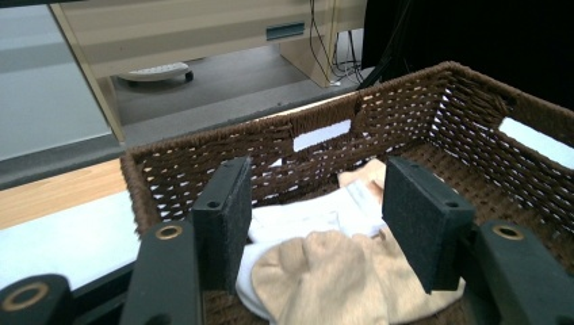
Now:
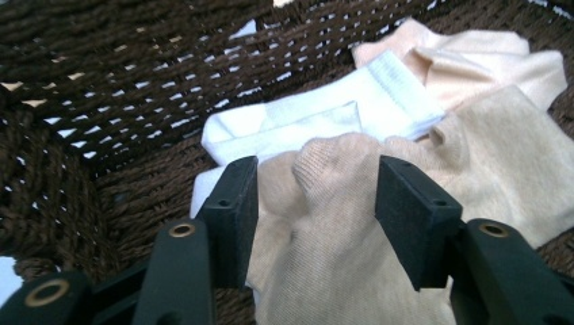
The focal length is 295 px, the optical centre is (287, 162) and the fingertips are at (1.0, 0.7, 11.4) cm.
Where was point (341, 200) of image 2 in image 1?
[326, 263]
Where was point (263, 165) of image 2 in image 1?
[283, 244]
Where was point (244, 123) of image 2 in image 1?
[268, 218]
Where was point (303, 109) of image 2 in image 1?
[305, 211]
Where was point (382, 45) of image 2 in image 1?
[356, 174]
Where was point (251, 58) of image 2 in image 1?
[277, 178]
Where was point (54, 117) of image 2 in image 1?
[160, 195]
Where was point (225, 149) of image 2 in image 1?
[257, 233]
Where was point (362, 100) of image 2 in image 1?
[341, 209]
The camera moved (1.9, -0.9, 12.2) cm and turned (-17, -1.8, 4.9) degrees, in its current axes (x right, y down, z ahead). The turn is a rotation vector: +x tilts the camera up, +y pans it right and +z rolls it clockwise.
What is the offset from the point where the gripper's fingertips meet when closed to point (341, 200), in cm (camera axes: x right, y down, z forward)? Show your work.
Same point in image 1: (326, 263)
Lens distortion: small
Without the rotation = (326, 263) rotated by (17, 1.8, -4.9) degrees = (338, 168)
Shift in y = 168 − 200 = -32 px
Pixels from centre = 168 − 162 = 6 px
Depth = (focal length × move down − pixels from centre × move ahead) / shift = (295 × (-0.9) − 6 × 12.2) / (-32) = (-265.5 − 73.2) / (-32) = -338.7 / (-32) = 10.6 cm
Right of the camera = (x − centre x) × depth / focal length = (341 − 287) × 10.6 / 295 = 1.9 cm
Down from the camera = (y − centre y) × depth / focal length = (200 − 162) × 10.6 / 295 = 1.4 cm
From the fingertips = (right, down, depth) − fingertips = (1.9, 1.4, 10.6) − (1.0, 0.7, 11.4) = (0.9, 0.7, -0.8) cm
Between the fingers? yes
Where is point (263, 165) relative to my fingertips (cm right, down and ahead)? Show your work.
Same point in image 1: (283, 244)
Lens distortion: small
Without the rotation = (283, 244) rotated by (17, 1.8, -4.9) degrees = (295, 154)
Shift in x = 295 − 263 = 32 px
Pixels from centre = 295 − 287 = 8 px
Depth = (focal length × move right − pixels from centre × move ahead) / shift = (295 × 1.9 − 8 × 12.2) / 32 = (560.5 − 97.6) / 32 = 462.9 / 32 = 14.5 cm
Right of the camera = (x − centre x) × depth / focal length = (263 − 287) × 14.5 / 295 = -1.2 cm
Down from the camera = (y − centre y) × depth / focal length = (165 − 162) × 14.5 / 295 = 0.1 cm
From the fingertips = (right, down, depth) − fingertips = (-1.2, 0.1, 14.5) − (1.0, 0.7, 11.4) = (-2.2, -0.6, 3.1) cm
Between the fingers? no
